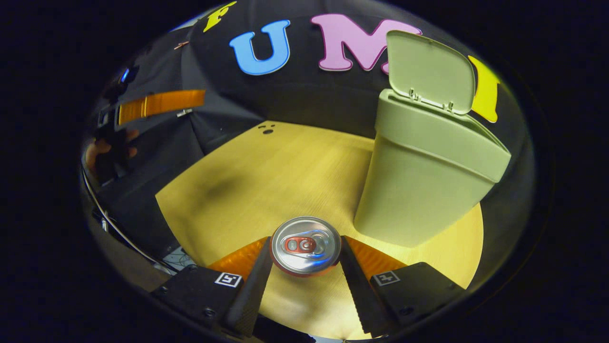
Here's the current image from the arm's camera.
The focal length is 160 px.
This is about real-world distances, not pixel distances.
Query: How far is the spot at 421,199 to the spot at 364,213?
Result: 11.1 centimeters
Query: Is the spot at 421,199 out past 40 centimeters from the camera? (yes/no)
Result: No
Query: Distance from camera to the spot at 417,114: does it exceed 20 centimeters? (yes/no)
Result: No
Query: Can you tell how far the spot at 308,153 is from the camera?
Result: 54.1 centimeters
